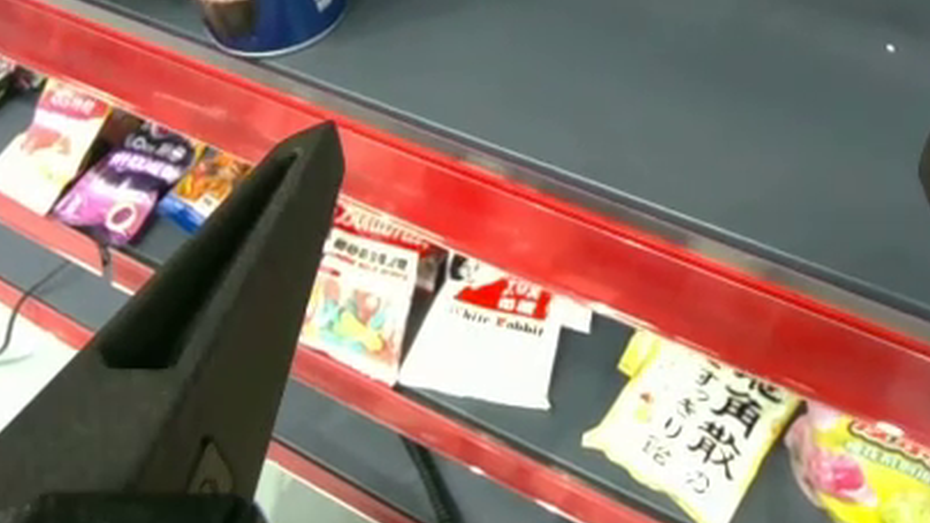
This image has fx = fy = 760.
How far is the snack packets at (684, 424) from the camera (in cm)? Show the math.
True size ≈ 12.6 cm
Endpoints: (622, 388), (759, 469)
Size in the image = √((759 - 622)² + (469 - 388)²) = 159 px
Distance from the camera = focal length · true size / size in the image = 760 · 12.6 / 159 = 60.2 cm
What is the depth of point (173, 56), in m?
0.352
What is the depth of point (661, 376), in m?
0.647
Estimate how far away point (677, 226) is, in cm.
27.8
